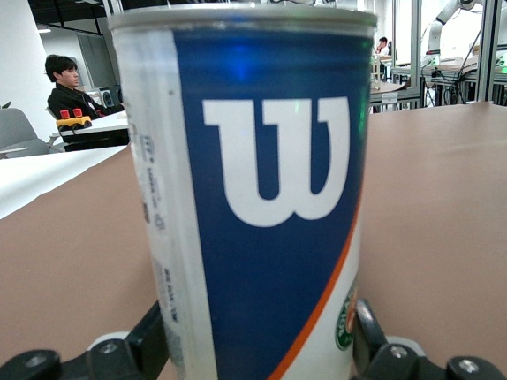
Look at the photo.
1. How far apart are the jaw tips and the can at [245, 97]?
Approx. 11.9 centimeters
